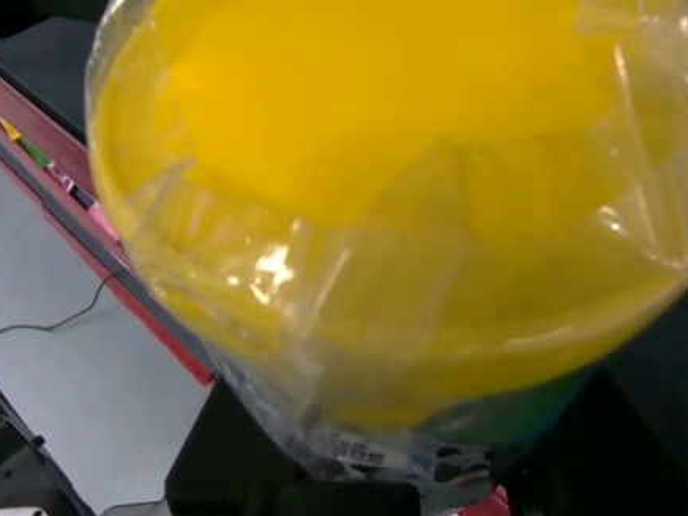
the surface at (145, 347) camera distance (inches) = 52
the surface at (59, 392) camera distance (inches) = 52
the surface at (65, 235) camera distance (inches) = 59
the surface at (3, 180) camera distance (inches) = 66
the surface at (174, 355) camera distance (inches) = 51
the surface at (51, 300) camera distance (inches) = 56
